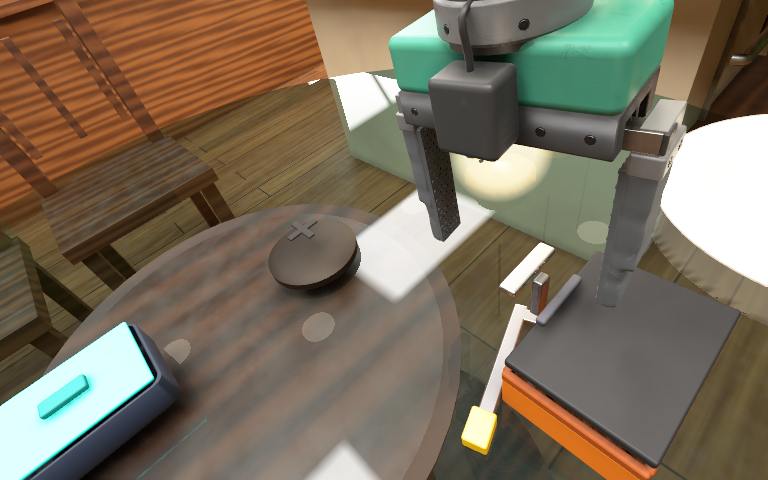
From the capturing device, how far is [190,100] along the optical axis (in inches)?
102.09

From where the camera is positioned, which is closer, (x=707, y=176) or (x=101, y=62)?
(x=707, y=176)

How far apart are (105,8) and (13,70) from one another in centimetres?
55.4

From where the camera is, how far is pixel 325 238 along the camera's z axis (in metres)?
0.435

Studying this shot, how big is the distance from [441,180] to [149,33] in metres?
2.726

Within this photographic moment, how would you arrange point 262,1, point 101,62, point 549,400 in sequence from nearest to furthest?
point 549,400, point 101,62, point 262,1

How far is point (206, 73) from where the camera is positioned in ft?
8.503

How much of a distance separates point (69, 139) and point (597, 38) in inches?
112.75

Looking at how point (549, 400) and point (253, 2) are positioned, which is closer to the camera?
point (549, 400)

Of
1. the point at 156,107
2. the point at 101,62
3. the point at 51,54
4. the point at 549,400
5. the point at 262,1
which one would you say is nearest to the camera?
the point at 549,400

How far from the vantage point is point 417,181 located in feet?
0.898

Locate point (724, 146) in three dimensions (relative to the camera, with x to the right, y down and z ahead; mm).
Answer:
(360, -99, 417)

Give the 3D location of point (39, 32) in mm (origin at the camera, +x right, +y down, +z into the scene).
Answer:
(-1740, -1048, 1993)

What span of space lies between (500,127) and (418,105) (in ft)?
0.199

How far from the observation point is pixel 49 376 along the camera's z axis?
338mm

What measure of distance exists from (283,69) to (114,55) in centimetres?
107.1

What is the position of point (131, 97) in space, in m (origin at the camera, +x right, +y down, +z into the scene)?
(-0.912, -0.515, 1.425)

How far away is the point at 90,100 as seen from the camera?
2.242 m

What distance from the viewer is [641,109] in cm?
17.4

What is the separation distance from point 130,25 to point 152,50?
0.508 feet

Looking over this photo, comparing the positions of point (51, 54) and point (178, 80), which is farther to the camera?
point (178, 80)

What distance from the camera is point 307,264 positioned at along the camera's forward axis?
1.349 feet

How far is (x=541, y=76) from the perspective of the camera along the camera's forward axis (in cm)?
15.5
